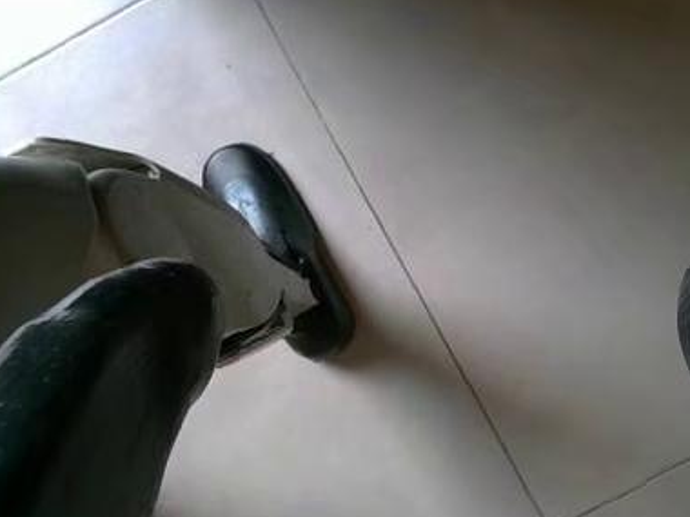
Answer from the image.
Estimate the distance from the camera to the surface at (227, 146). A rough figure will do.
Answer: 63 centimeters
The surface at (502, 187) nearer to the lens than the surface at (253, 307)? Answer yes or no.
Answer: no
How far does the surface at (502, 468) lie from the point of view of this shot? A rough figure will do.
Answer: 65 centimeters
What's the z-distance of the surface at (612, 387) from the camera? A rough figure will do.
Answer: 63 centimeters
